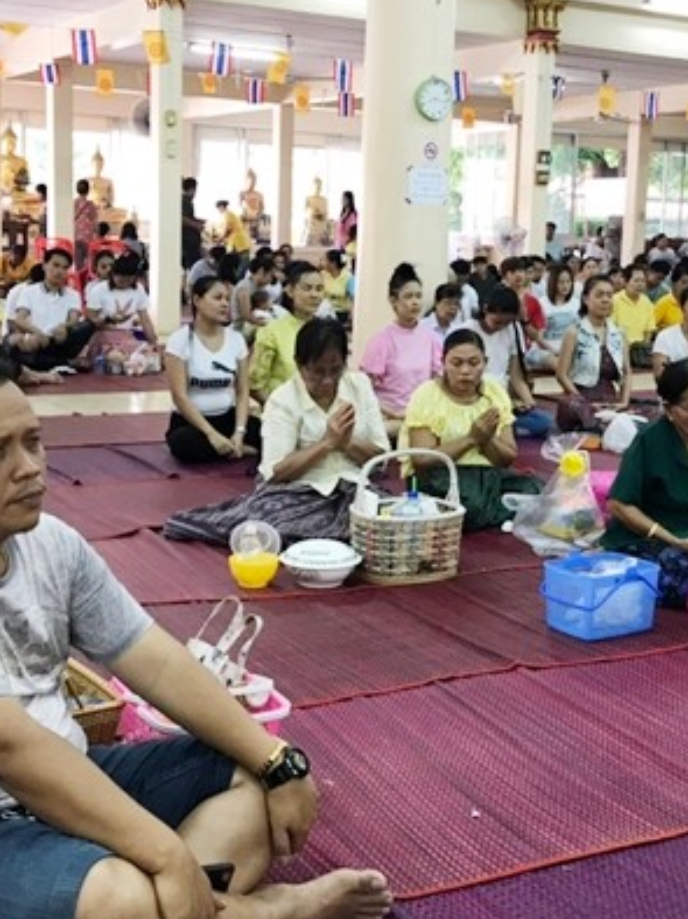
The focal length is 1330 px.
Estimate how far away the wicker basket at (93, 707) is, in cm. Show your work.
Opposite edges: (76, 659), (101, 744)
Physical size ≈ 17.6 cm
Size in pixels = sqrt((101 - 76)^2 + (744 - 659)^2) = 89 px
Distance = focal length * physical size / size in pixels = 1330 * 17.6 / 89 = 263.0 cm
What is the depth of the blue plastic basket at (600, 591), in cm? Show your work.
Opposite edges: (541, 594), (659, 594)
Physical size ≈ 34.5 cm
Size in pixels = 659 - 541 = 118 px
Distance = focal length * physical size / size in pixels = 1330 * 34.5 / 118 = 388.9 cm
